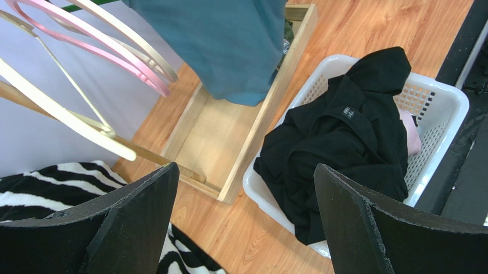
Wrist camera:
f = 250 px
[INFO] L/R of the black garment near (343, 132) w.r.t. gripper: right
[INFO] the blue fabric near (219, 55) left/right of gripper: left
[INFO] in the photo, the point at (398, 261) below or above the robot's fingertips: below
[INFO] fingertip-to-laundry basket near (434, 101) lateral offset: right: 0.332 metres
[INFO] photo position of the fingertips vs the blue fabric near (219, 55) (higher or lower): lower
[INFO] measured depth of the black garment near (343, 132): 0.376 metres
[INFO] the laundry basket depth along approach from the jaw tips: 0.253 metres
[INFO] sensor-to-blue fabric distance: 0.520 metres
